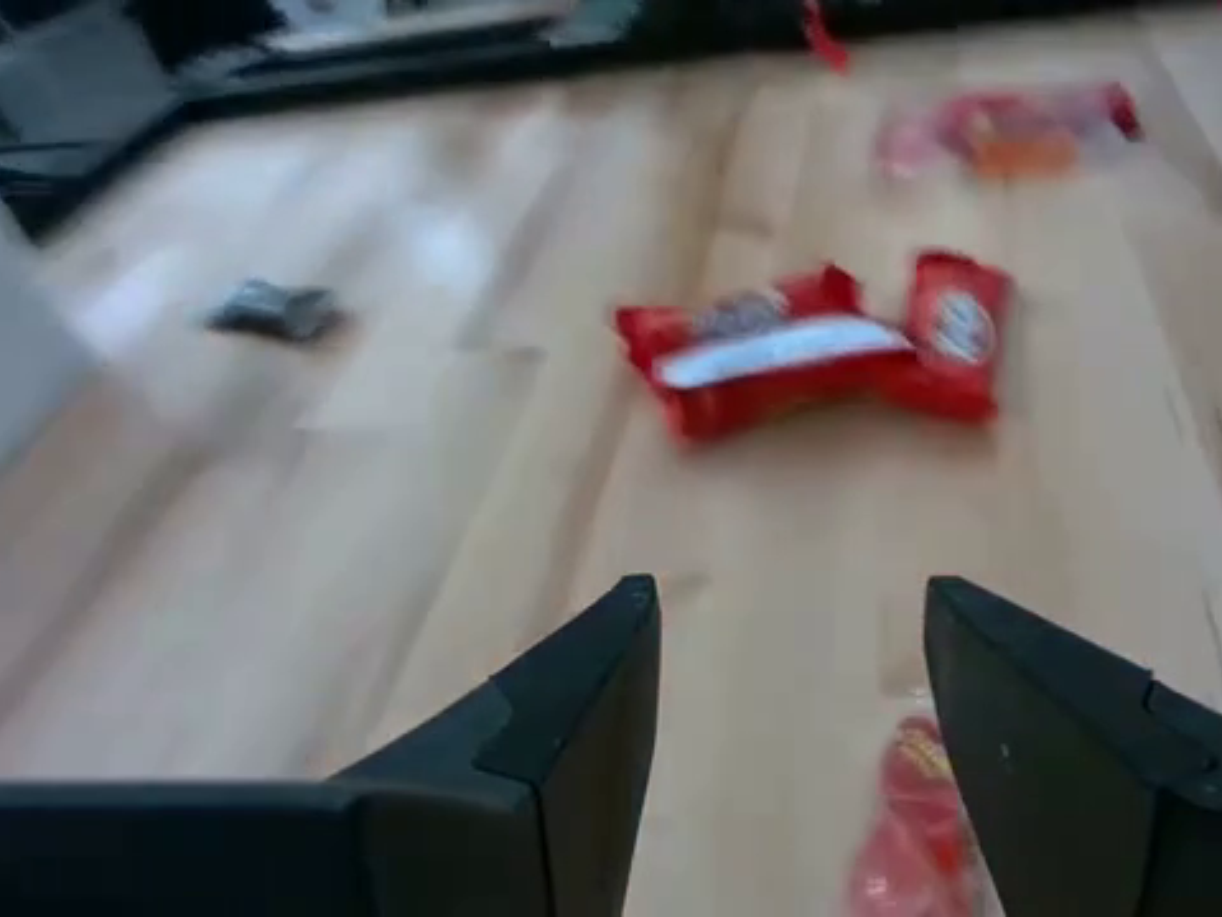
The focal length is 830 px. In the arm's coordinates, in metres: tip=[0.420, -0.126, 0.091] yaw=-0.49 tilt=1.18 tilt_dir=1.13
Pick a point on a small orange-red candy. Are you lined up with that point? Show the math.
Small orange-red candy: at (922, 816)
Going straight down, the gripper lands at: (822, 879)
Gap right in the picture ≈ 0.023 m
Gap up in the picture ≈ 0.011 m
Picture right, in the arm's axes = (cos(yaw), sin(yaw)) = (cos(-0.49), sin(-0.49)) = (0.882, -0.471)
Picture up, in the arm's axes = (-sin(yaw), cos(yaw)) = (0.471, 0.882)
Move = gap right · picture right + gap up · picture up = 0.023 · (0.882, -0.471) + 0.011 · (0.471, 0.882) = (0.025, -0.001) m
Goal = tip + move = (0.420, -0.126) + (0.025, -0.001) = (0.445, -0.127) m
Distance to move = √(0.025² + (-0.001)²) = 0.025 m
Lined up (within 0.02 m)? 0.025 ≥ 0.02, so no
